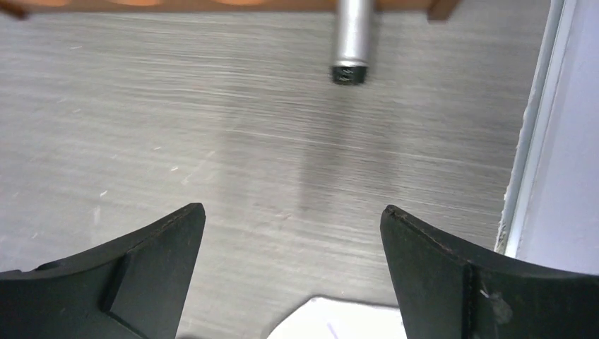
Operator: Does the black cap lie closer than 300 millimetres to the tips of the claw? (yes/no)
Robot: Yes
